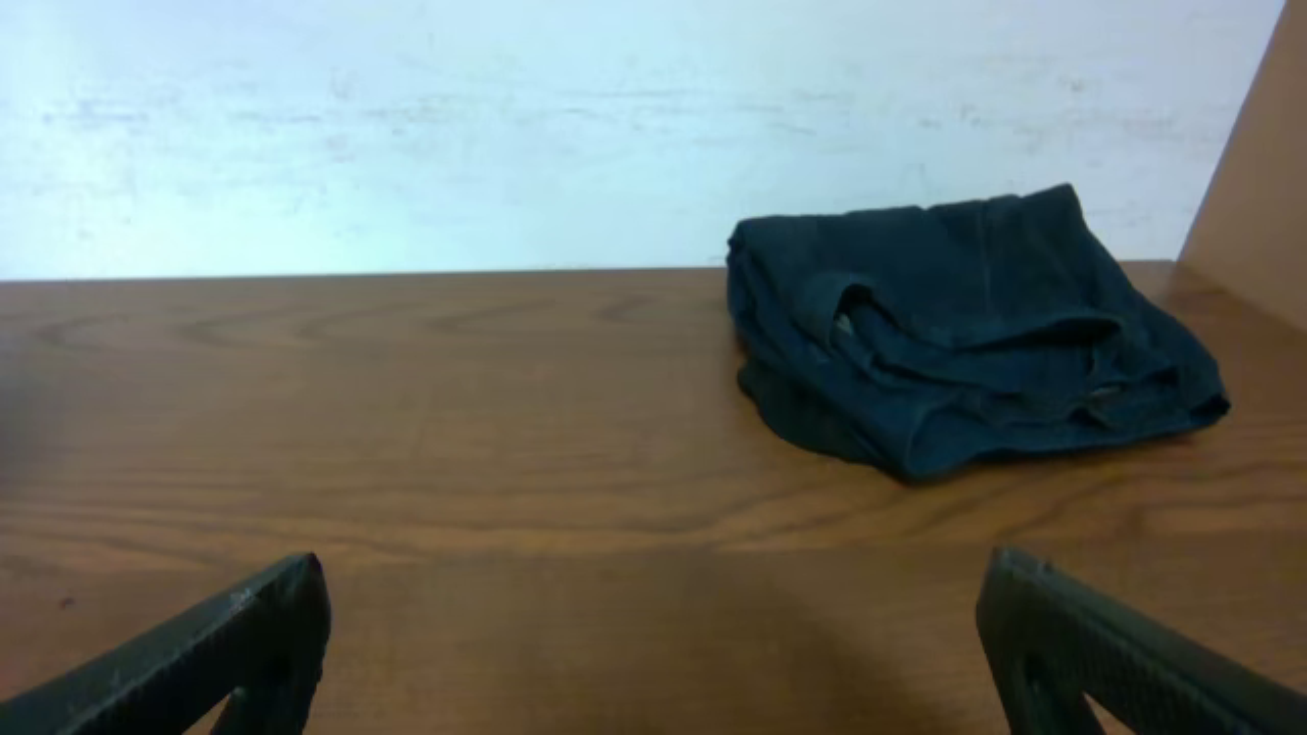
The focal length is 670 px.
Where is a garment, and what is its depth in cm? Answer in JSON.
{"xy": [954, 335], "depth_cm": 39.0}
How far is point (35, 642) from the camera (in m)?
0.282
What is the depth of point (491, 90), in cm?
53.6
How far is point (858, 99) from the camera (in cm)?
55.2
